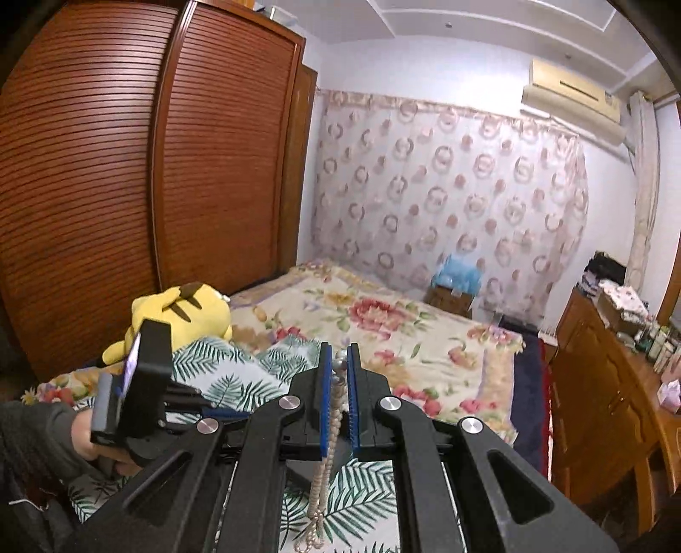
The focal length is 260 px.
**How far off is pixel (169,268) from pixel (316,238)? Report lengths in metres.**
Approx. 1.688 metres

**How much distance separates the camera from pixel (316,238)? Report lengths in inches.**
Approx. 97.2 inches

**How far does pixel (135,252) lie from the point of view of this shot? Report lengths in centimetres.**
Approx. 76.6 centimetres

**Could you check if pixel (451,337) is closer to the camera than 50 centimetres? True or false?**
False

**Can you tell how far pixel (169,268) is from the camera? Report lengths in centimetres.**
Approx. 89.6 centimetres

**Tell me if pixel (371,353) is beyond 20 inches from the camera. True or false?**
True

